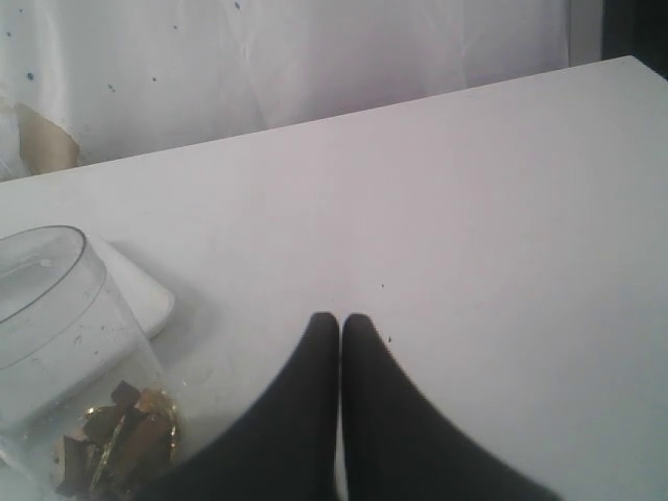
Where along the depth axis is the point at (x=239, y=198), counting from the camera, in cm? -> 65.9 cm
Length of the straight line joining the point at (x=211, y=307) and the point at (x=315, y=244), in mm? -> 120 mm
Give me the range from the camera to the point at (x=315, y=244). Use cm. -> 52.2 cm
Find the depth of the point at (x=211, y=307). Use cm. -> 47.4 cm
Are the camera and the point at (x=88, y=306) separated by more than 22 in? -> no
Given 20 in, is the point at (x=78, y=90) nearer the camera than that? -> no
